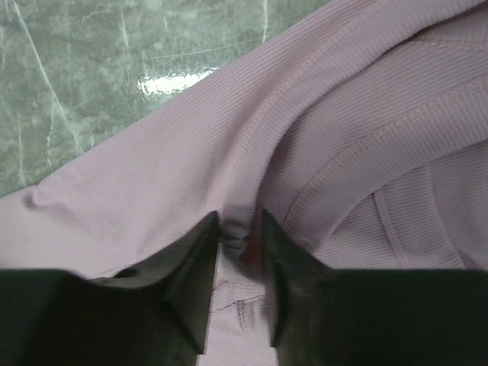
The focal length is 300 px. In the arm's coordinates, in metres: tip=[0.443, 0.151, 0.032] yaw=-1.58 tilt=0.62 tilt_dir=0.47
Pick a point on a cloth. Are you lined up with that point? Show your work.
Cloth: pixel (346, 129)
Spot straight below the gripper: (243, 213)
Error right in the picture ≈ 0.047 m
Error up in the picture ≈ 0.044 m
Picture right, in the arm's axes = (cos(yaw), sin(yaw)) = (cos(-1.58), sin(-1.58)) = (-0.009, -1.000)
Picture up, in the arm's axes = (-sin(yaw), cos(yaw)) = (1.000, -0.009)
Move = error right * picture right + error up * picture up = 0.047 * (-0.009, -1.000) + 0.044 * (1.000, -0.009) = (0.044, -0.047) m
Goal = tip + move = (0.443, 0.151) + (0.044, -0.047) = (0.487, 0.104) m
Length of the move = sqrt(0.044^2 + (-0.047)^2) = 0.064 m
Lined up (within 0.02 m)? 0.064 >= 0.02, so no
